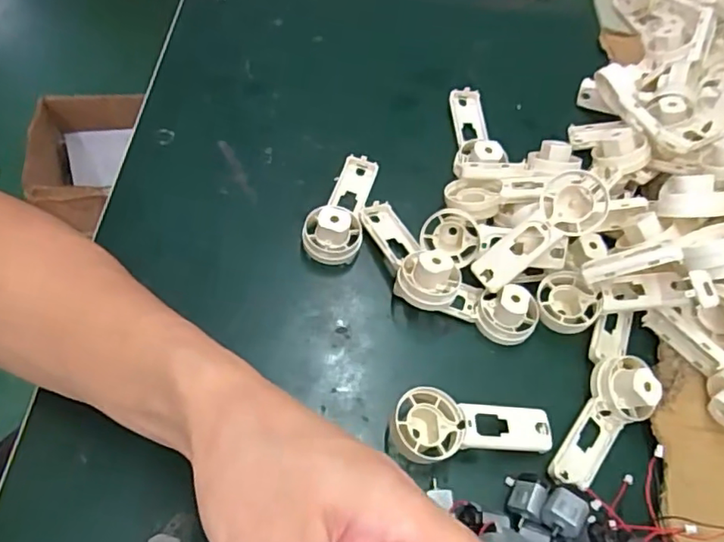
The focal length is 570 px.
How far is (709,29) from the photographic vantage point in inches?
19.97

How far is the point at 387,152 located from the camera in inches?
17.78

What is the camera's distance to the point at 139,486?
30.4cm

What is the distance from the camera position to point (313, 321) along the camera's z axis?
1.203ft

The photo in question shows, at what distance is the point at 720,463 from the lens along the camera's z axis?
1.097 ft

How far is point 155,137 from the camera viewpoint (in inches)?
17.04

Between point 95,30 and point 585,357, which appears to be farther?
point 95,30

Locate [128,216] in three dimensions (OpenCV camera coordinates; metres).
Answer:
(-0.163, -0.038, 0.400)

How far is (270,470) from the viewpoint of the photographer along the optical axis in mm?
196

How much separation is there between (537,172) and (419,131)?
0.11 m

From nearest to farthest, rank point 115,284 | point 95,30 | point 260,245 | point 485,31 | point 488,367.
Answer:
1. point 115,284
2. point 488,367
3. point 260,245
4. point 485,31
5. point 95,30

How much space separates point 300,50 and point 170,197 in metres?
0.19

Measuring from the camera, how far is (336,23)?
0.52 m

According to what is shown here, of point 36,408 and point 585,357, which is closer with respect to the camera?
point 36,408

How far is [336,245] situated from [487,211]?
0.11 m

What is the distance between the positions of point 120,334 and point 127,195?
19.0cm

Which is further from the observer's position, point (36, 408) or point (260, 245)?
point (260, 245)

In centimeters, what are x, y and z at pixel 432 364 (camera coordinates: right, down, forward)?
(4.4, 5.9, 36.1)

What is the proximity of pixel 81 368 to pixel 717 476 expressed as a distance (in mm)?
347

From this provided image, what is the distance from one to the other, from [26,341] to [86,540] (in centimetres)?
10.7

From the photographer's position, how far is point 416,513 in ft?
0.65

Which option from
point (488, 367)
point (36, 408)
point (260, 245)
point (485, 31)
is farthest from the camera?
point (485, 31)

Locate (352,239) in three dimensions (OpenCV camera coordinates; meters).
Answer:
(-0.006, -0.021, 0.392)
